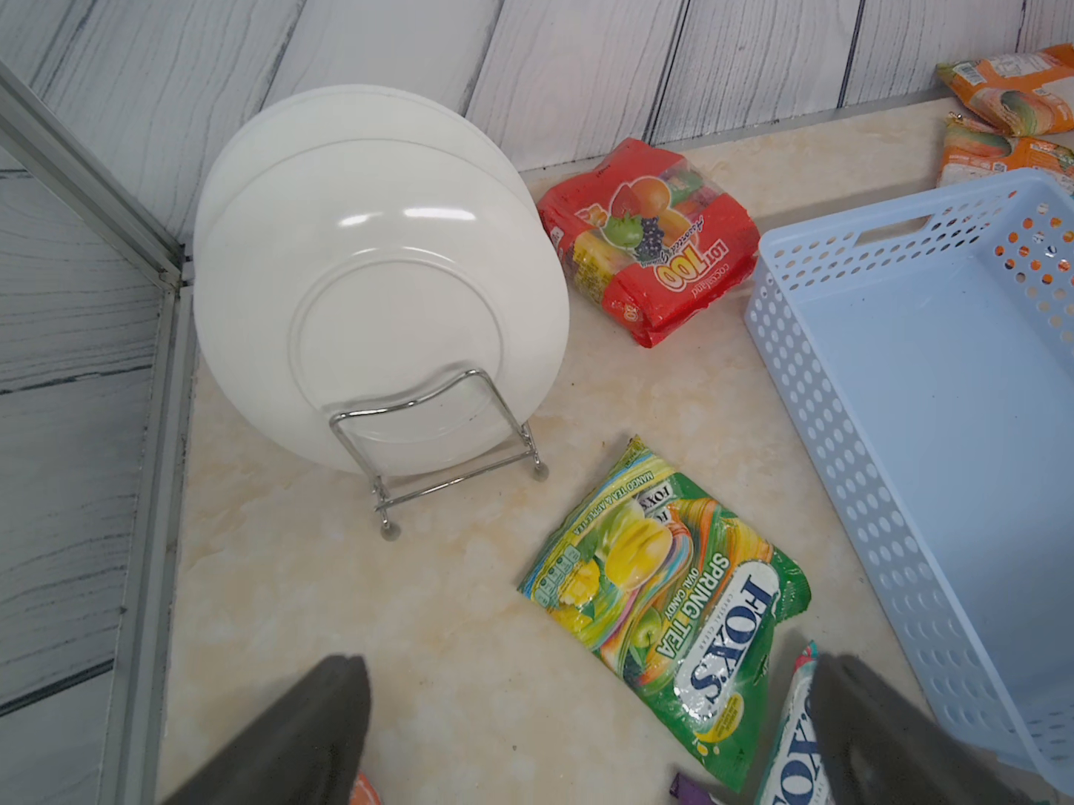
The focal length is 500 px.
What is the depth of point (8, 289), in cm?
34.8
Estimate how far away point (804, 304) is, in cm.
42.8
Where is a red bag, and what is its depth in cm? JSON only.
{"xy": [654, 235], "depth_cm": 40.9}
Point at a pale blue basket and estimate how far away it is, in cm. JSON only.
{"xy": [1034, 436], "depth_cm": 37.8}
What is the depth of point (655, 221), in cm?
41.0
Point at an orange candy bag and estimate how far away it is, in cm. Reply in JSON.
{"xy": [1043, 93], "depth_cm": 50.4}
